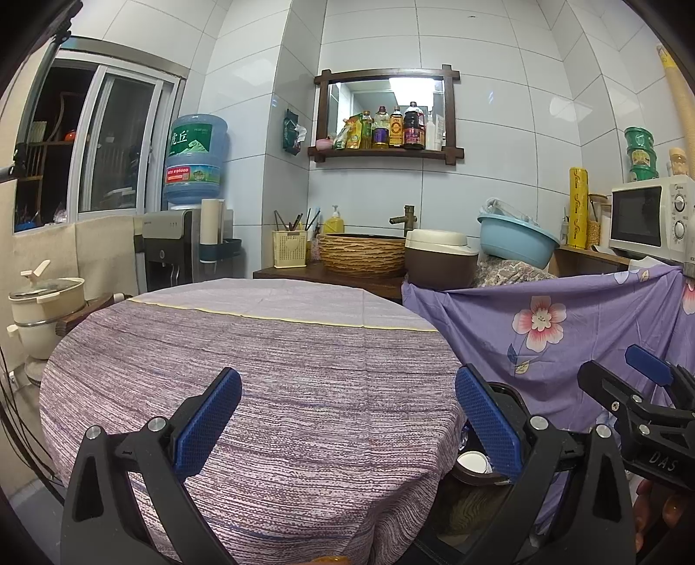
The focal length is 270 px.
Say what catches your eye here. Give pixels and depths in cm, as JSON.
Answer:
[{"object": "cloth-covered desk", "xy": [261, 348], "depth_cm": 39.7}]

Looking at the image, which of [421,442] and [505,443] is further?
[421,442]

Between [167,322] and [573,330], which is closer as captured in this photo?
[167,322]

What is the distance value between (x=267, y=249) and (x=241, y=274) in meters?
0.164

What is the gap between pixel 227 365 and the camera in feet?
1.103

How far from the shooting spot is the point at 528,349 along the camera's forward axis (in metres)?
0.595

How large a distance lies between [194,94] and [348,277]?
1.267 meters

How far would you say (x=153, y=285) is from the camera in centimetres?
94.0

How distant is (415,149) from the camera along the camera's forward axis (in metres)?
1.054

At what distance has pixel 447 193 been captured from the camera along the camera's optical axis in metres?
1.140

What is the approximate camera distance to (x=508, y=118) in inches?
36.96

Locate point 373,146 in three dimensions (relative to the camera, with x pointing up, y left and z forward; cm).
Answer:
(68.1, -11.7, 111.7)

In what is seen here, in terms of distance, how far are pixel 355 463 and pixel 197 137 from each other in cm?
112.2

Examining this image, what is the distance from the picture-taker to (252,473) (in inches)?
6.85

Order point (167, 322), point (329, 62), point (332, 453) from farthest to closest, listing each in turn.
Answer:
1. point (329, 62)
2. point (167, 322)
3. point (332, 453)

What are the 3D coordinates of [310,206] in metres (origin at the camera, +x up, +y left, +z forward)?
(0.453, 0.199, 1.352)

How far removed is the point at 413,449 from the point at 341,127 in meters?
1.433

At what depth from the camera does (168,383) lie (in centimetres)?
27.1
